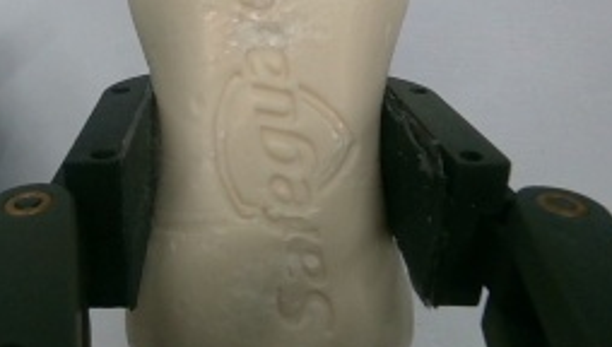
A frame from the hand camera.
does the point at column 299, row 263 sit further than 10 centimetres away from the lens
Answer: No.
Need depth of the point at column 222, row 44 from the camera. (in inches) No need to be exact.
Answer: 3 inches, roughly.
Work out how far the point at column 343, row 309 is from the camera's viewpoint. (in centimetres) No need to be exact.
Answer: Depth: 8 centimetres.
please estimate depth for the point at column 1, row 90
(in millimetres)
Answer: About 200 millimetres from the camera.
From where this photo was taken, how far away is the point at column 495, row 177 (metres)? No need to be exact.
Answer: Roughly 0.08 metres from the viewpoint.
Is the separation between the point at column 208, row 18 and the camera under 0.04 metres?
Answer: No.
